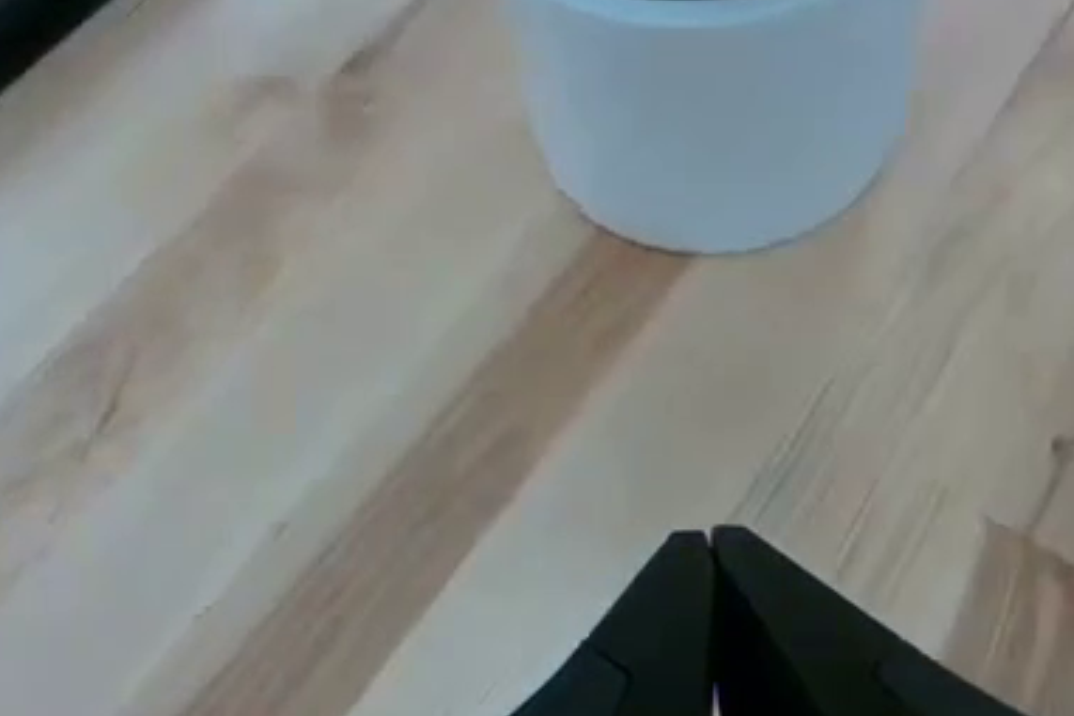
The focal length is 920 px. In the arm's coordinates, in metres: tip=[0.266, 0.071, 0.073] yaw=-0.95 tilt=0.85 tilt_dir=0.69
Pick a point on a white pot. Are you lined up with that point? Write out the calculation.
White pot: at (711, 63)
Going straight down, the gripper lands at: (708, 703)
Gap right in the image: about 0.007 m
Gap up in the image: about 0.108 m
Image right, in the arm's axes = (cos(yaw), sin(yaw)) = (cos(-0.95), sin(-0.95)) = (0.582, -0.813)
Image up, in the arm's axes = (-sin(yaw), cos(yaw)) = (0.813, 0.582)
Move = gap right * image right + gap up * image up = 0.007 * (0.582, -0.813) + 0.108 * (0.813, 0.582) = (0.092, 0.057) m
Target = tip + move = (0.266, 0.071) + (0.092, 0.057) = (0.358, 0.128) m
Distance to move = sqrt(0.092^2 + 0.057^2) = 0.108 m
Lined up (within 0.02 m)? 0.108 >= 0.02, so no
